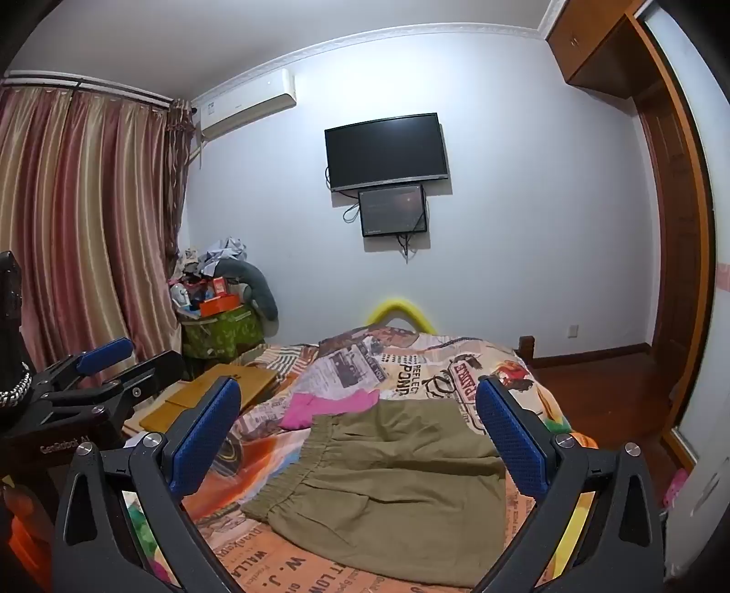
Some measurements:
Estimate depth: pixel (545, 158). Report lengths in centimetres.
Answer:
Roughly 130.6 centimetres
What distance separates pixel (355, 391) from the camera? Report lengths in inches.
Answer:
Roughly 30.5 inches
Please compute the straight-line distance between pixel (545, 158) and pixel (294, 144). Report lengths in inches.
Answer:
Roughly 65.4 inches
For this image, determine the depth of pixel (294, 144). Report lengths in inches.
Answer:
Roughly 66.1 inches
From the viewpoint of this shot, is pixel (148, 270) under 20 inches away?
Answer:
Nope
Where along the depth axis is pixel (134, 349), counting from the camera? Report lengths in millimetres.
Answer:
Roughly 1360 millimetres
